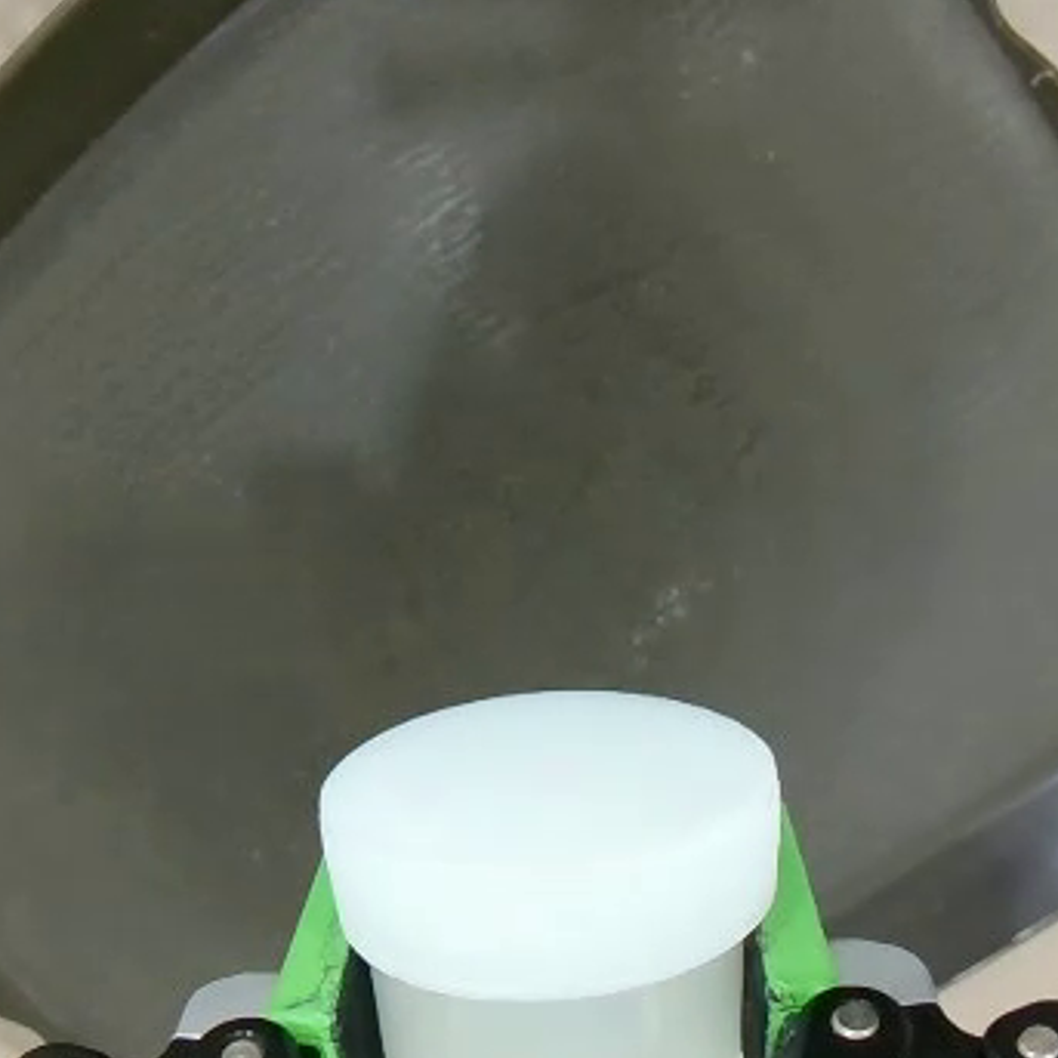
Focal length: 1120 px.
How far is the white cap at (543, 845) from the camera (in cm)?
11.9
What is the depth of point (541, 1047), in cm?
11.0
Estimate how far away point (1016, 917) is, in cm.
24.6
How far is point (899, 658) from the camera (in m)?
0.245
